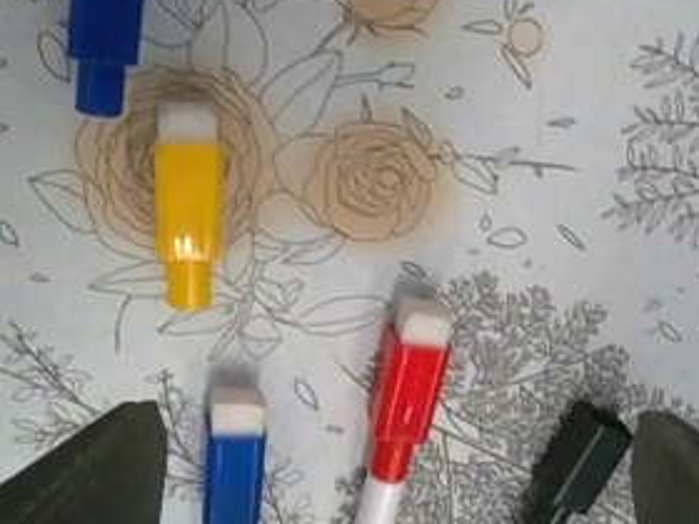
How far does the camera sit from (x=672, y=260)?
247 millimetres

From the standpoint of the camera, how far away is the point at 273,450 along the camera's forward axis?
0.806ft

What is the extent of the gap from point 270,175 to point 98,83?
0.133 feet

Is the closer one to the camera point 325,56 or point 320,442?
point 325,56

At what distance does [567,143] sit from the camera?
23.4 centimetres

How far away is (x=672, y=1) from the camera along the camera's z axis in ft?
0.74

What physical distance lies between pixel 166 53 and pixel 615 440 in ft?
0.43

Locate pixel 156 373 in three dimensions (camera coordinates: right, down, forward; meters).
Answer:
(-0.041, 0.024, 0.235)

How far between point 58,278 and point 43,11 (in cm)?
5.4

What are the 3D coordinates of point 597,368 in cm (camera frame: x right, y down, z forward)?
(6.0, 2.5, 25.3)

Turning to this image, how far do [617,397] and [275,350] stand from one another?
8.4 centimetres

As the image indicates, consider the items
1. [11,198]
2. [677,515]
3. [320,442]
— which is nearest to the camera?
[677,515]

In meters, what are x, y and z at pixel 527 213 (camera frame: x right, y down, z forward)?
(0.040, -0.011, 0.237)

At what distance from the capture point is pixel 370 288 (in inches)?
9.33

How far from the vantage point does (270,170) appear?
22.5cm

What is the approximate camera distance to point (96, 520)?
0.12 meters

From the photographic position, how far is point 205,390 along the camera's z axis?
23.8 centimetres

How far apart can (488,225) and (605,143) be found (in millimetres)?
32

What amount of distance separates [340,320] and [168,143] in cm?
5.7

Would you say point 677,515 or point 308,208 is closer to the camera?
point 677,515

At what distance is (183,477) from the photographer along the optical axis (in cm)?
24.5

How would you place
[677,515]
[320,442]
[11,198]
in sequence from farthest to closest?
[320,442]
[11,198]
[677,515]

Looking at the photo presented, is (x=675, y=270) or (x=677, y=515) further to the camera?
(x=675, y=270)
